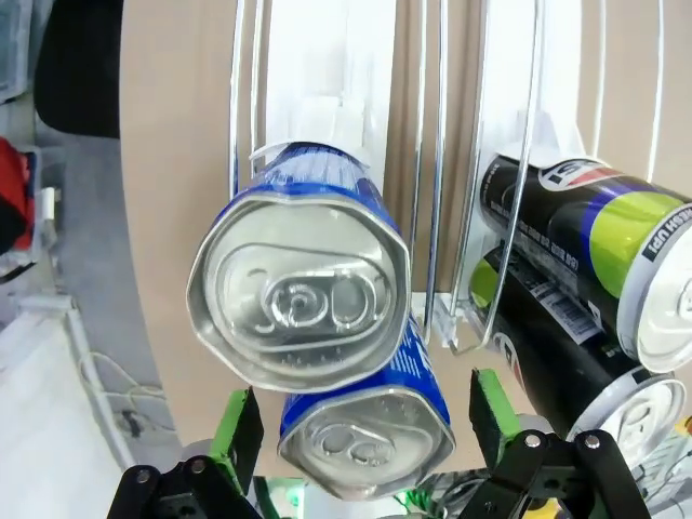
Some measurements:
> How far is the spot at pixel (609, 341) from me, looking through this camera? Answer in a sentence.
The spot at pixel (609, 341) is at a depth of 12.1 centimeters.
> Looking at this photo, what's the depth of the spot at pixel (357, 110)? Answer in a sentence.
The camera is separated from the spot at pixel (357, 110) by 19.9 centimeters.
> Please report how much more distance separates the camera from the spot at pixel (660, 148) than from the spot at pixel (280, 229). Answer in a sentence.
The camera's distance to the spot at pixel (660, 148) is greater than its distance to the spot at pixel (280, 229) by 13.1 centimeters.
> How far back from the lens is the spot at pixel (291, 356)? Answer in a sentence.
From where the picture was taken, the spot at pixel (291, 356) is about 8.7 centimeters away.
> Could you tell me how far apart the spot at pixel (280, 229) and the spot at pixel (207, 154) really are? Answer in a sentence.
The 3D distance between the spot at pixel (280, 229) and the spot at pixel (207, 154) comes to 15.4 centimeters.
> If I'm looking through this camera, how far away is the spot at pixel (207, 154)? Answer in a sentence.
Looking through the camera, the spot at pixel (207, 154) is about 20.9 centimeters away.
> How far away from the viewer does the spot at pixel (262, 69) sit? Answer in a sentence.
The camera's distance to the spot at pixel (262, 69) comes out to 19.1 centimeters.
